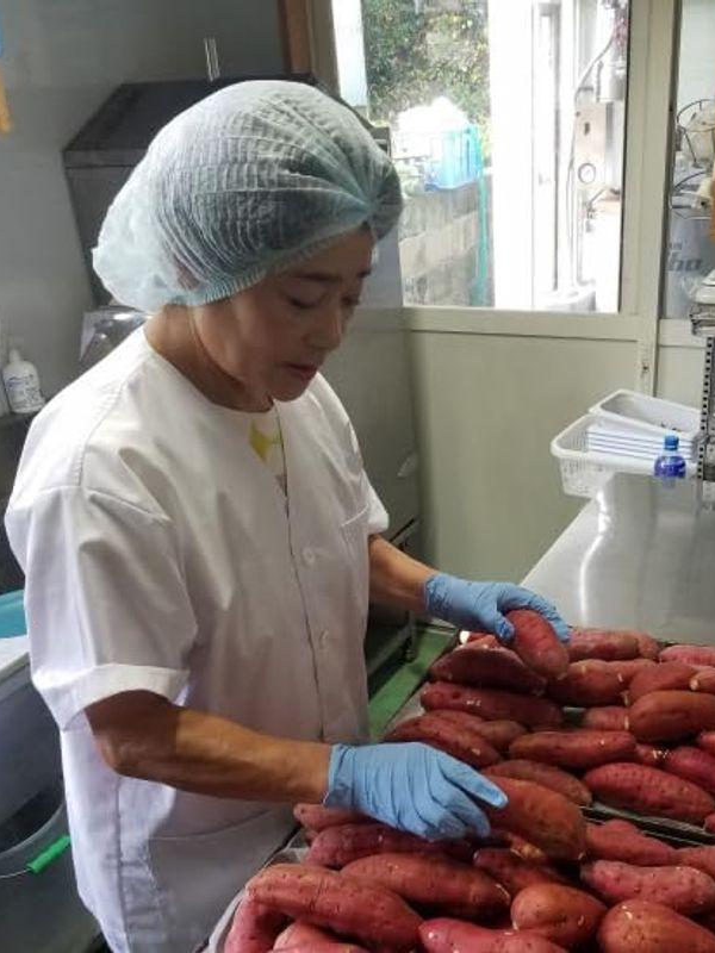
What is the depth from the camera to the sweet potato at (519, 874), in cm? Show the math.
Opposite edges: (475, 851), (565, 884)
Physical size across the view: about 9.5 cm
Size in the image = sqrt((565 - 475)^2 + (884 - 851)^2) = 96 px
Focal length: about 860 px
Depth = focal length * physical size / size in the image = 860 * 9.5 / 96 = 85.1 cm
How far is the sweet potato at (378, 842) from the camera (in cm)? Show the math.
Opposite edges: (306, 852), (470, 843)
Physical size across the view: about 16.9 cm
Size in the image = sqrt((470 - 306)^2 + (852 - 843)^2) = 164 px
Depth = focal length * physical size / size in the image = 860 * 16.9 / 164 = 88.6 cm
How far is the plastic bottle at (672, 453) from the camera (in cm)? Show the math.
Opposite edges: (669, 434), (669, 478)
Physical size across the view: about 10.4 cm
Size in the image = 478 - 434 = 44 px
Depth = focal length * physical size / size in the image = 860 * 10.4 / 44 = 203.3 cm
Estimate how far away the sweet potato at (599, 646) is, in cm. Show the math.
Opposite edges: (568, 644), (639, 644)
Physical size across the view: about 9.9 cm
Size in the image = 639 - 568 = 71 px
Depth = focal length * physical size / size in the image = 860 * 9.9 / 71 = 119.9 cm
